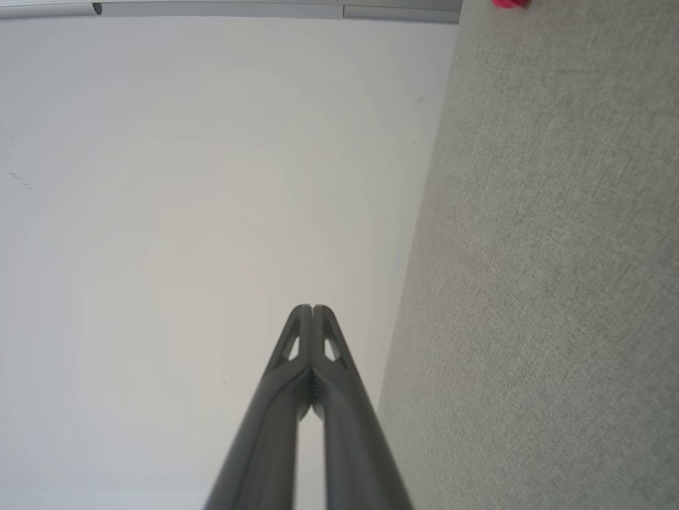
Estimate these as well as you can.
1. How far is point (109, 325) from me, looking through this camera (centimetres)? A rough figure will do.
57
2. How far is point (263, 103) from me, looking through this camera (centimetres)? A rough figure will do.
50
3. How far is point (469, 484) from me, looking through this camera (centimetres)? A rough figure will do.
26
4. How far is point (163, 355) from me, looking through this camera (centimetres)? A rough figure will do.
61
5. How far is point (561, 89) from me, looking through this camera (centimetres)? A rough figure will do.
18
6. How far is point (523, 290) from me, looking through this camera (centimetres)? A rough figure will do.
20
